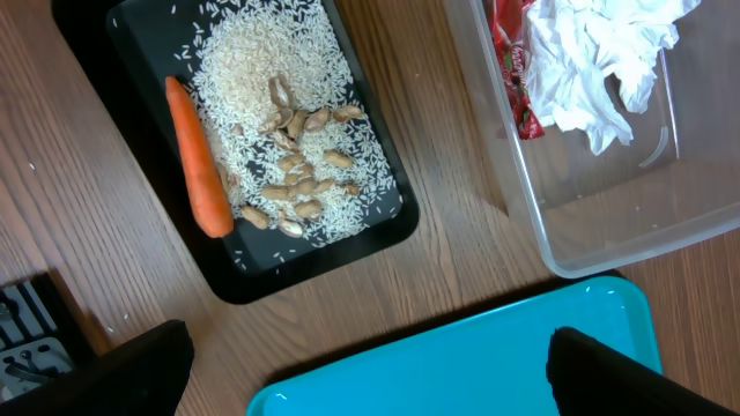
Q1. Find the distance between the red wrapper at (508, 58) and the camera.
A1. 0.271m

Q2. what depth is the spot at (436, 95) at
A2. 0.318m

Q3. Distance from camera to the carrot at (193, 156): does it exceed 0.6m? Write 1 for yes and 0 for no.
A3. 0

Q4. Distance, the carrot at (193, 156) to the red wrapper at (508, 58)?
A4. 0.253m

Q5. Is the spot at (216, 395) nearer to the camera than the spot at (193, 89), or the other way round?
A5. The spot at (193, 89)

Q6. Can you tell how far the spot at (50, 199) is from the camera?
A6. 0.330m

Q7. From where this photo was taken, how far away is the spot at (60, 150)?
A7. 0.319m

Q8. what depth is the spot at (451, 177) at
A8. 0.337m

